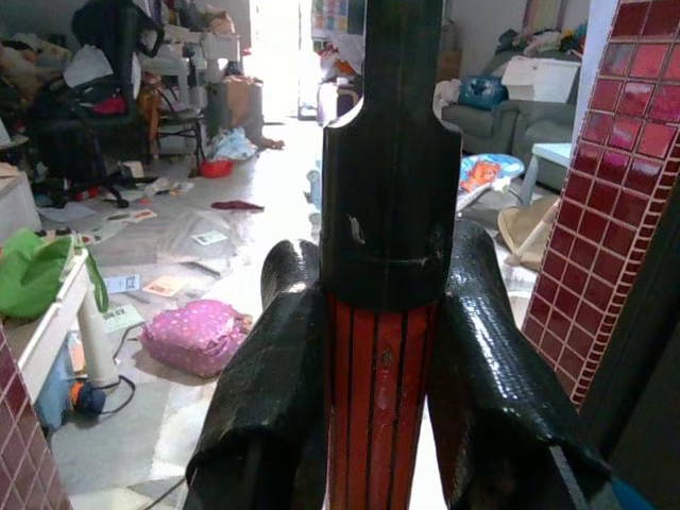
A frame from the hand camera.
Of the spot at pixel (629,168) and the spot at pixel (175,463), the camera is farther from the spot at pixel (175,463).
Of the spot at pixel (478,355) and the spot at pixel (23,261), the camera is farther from the spot at pixel (23,261).
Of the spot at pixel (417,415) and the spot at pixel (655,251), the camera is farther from the spot at pixel (655,251).
